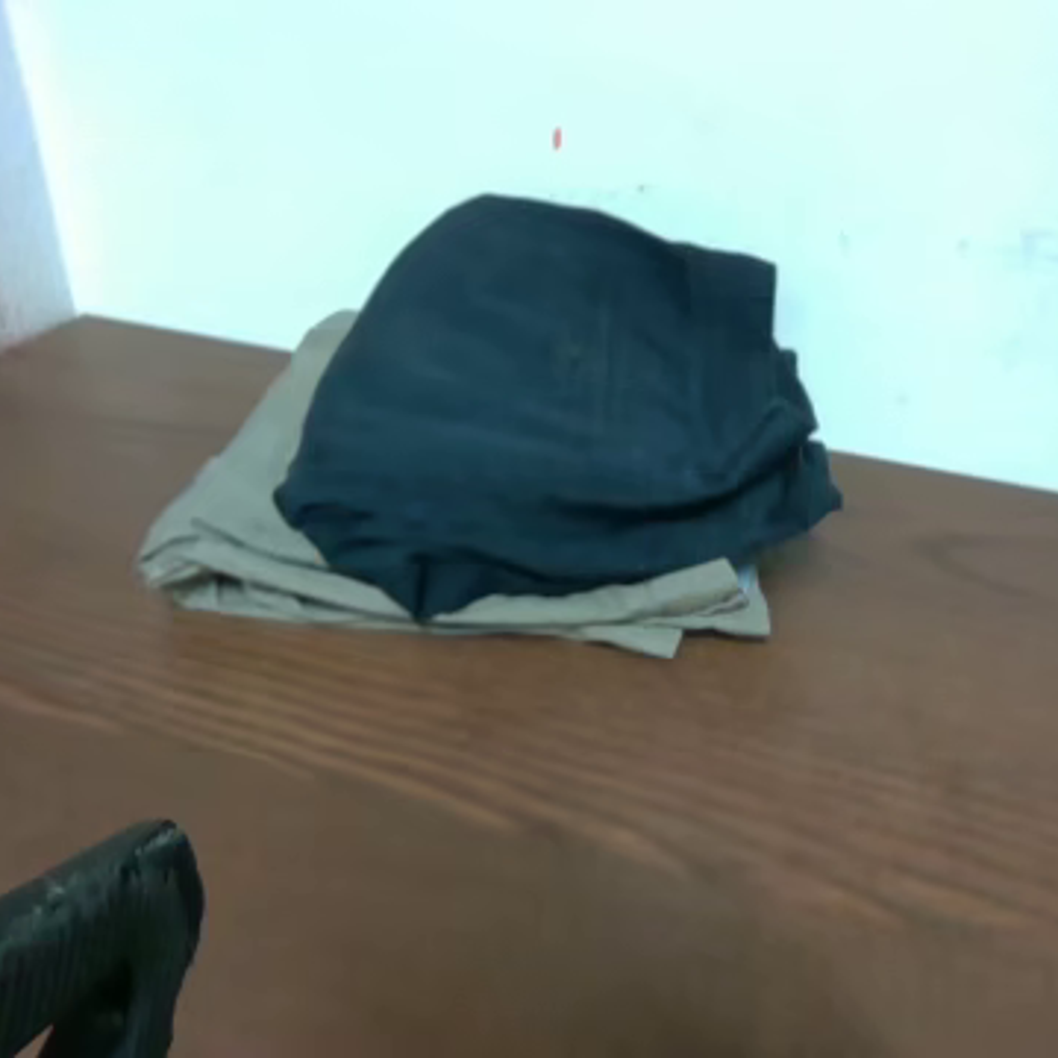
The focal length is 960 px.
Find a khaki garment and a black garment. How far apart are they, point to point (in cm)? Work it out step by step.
Khaki garment: pixel (227, 559), depth ~ 40.8 cm
Black garment: pixel (556, 451), depth ~ 42.5 cm
Difference across the image ~ 14.8 cm
Depth difference = 42.5 - 40.8 = 1.7 cm
Total distance = sqrt(difference across the image**2 + depth difference**2) = sqrt(14.8**2 + 1.7**2) = 14.9 cm
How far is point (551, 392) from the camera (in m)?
0.471
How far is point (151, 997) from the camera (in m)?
0.086
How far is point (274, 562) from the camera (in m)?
0.417
